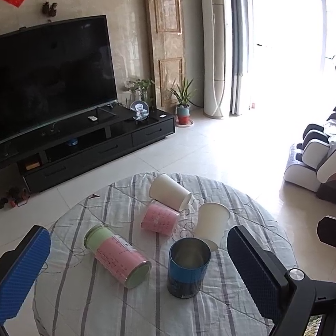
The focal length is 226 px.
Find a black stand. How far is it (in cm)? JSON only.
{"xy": [76, 145], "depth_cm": 189.3}
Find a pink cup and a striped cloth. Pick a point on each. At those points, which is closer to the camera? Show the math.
Pink cup: pixel (159, 217), depth ≈ 47.2 cm
Striped cloth: pixel (142, 318), depth ≈ 33.1 cm
Compare the depths: 33.1 < 47.2
Closer: striped cloth
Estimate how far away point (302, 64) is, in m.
2.38
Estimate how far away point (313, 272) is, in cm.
92.1
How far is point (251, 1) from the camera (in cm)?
207.1
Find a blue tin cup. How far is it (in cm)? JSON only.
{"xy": [188, 267], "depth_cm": 33.3}
